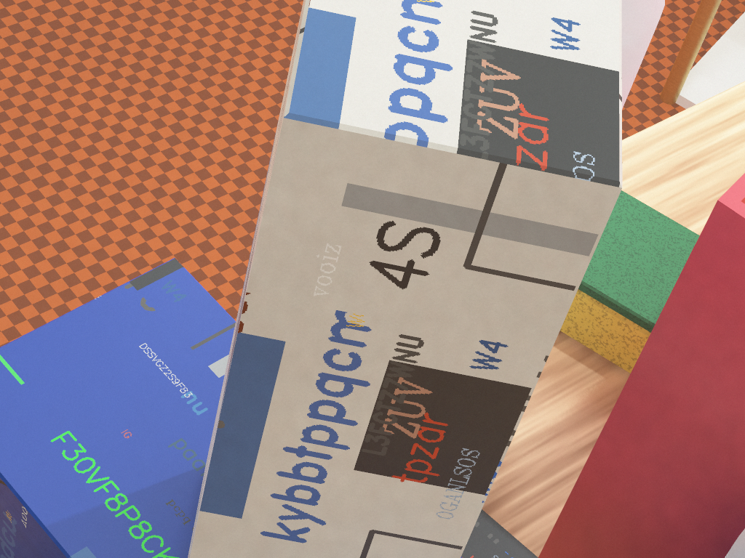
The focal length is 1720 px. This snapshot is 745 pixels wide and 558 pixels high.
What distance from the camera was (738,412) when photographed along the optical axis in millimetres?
578

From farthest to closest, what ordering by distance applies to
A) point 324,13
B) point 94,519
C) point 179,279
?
point 179,279 > point 94,519 > point 324,13

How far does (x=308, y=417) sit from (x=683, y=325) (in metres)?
0.22

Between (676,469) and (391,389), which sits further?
(676,469)

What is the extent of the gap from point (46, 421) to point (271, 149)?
1.36m

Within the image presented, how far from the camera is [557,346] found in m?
0.78

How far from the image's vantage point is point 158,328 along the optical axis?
555 millimetres

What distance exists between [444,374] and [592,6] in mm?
84

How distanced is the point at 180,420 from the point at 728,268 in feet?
0.59

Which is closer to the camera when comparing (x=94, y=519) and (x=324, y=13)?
(x=324, y=13)

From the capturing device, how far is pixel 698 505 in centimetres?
61.5

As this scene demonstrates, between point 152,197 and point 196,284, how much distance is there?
124.0 centimetres

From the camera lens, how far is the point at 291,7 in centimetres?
203.5

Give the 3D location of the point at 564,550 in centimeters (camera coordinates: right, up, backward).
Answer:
(7.6, -10.7, -67.9)

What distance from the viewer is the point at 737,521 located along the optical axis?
607mm

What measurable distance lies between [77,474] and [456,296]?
20.0 cm

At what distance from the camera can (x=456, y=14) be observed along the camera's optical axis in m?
0.35

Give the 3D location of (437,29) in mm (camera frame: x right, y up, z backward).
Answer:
(13, 50, -344)

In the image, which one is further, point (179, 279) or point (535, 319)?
point (179, 279)

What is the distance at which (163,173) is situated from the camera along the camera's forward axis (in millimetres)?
1822

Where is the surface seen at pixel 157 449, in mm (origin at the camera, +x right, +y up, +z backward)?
(-66, -52, -525)

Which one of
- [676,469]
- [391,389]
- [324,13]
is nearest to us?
[324,13]

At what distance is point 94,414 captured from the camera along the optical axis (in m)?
0.53
